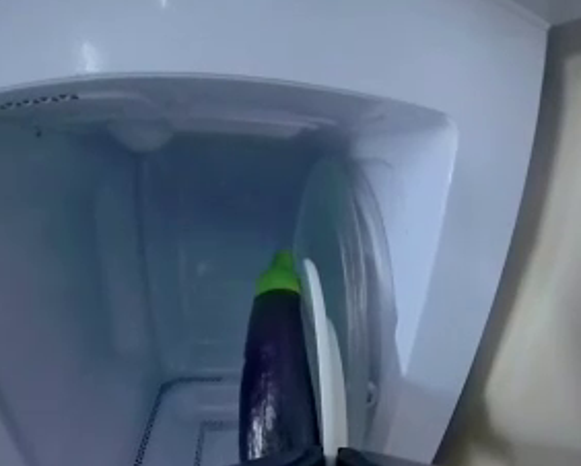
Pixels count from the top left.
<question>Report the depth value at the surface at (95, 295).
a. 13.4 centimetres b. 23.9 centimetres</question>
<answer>b.</answer>
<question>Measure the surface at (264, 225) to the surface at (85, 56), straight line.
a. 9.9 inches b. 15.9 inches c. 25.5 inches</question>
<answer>a.</answer>
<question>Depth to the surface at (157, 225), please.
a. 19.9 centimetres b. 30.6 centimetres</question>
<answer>b.</answer>
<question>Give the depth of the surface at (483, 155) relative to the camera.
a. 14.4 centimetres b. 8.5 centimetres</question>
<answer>b.</answer>
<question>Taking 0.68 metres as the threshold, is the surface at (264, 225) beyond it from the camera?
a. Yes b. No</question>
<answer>b.</answer>
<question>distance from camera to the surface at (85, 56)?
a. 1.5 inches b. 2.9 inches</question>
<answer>b.</answer>
